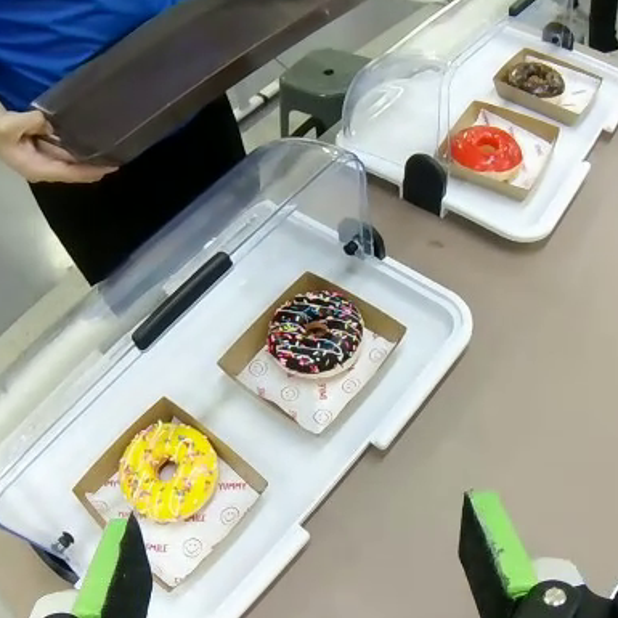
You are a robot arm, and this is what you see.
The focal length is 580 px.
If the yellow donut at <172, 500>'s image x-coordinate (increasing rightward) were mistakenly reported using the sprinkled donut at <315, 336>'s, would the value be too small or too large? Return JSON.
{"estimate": "too large"}
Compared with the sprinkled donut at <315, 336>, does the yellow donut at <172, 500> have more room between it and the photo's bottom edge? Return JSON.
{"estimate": "no"}
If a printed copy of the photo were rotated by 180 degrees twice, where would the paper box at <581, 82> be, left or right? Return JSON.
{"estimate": "right"}
